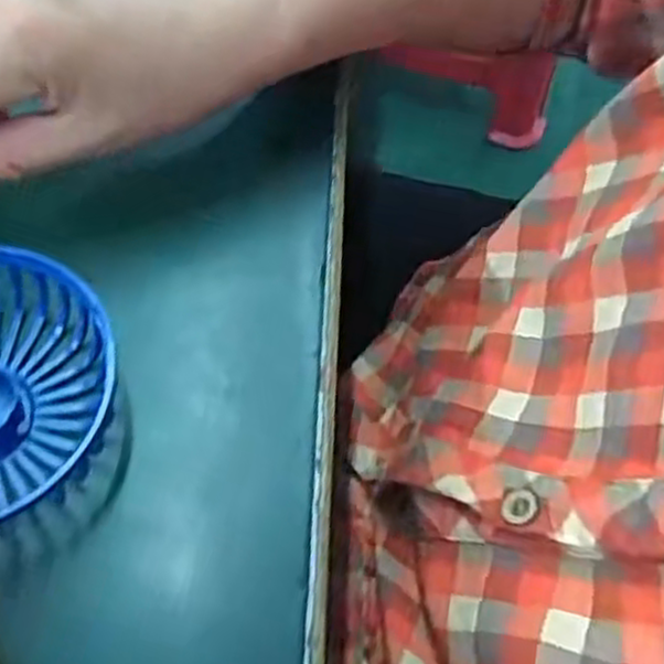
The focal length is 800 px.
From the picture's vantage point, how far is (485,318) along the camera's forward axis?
359 mm

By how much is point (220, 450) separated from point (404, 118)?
39.2cm

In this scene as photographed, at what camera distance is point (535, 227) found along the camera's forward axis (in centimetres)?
34.6

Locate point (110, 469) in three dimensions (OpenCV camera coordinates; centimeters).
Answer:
(-7.1, 4.3, 25.7)

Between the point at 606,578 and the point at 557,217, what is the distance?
0.141 meters

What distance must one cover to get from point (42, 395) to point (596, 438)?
182 millimetres

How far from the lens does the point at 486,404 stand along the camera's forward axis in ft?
1.074

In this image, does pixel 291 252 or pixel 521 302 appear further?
pixel 521 302

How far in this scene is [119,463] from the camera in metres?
0.258

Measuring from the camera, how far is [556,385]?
12.18 inches

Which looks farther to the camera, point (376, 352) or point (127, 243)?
point (376, 352)

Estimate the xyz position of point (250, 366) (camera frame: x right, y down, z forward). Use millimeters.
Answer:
(-28, 11, 274)

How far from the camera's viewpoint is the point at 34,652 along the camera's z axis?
23.3 cm

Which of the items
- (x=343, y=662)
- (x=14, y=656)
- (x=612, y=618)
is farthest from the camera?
(x=343, y=662)

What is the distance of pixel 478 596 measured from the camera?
29.8cm

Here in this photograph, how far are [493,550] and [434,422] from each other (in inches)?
2.12

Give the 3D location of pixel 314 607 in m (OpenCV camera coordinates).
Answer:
(-0.007, 0.079, 0.249)

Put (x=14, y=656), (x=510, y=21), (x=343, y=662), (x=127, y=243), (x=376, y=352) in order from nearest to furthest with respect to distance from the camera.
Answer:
(x=14, y=656) → (x=127, y=243) → (x=510, y=21) → (x=343, y=662) → (x=376, y=352)

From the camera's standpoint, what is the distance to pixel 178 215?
0.303 meters

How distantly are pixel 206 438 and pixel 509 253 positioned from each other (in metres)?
0.162

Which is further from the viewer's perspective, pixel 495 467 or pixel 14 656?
pixel 495 467

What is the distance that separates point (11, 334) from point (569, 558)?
19.6cm

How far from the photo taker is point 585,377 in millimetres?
296
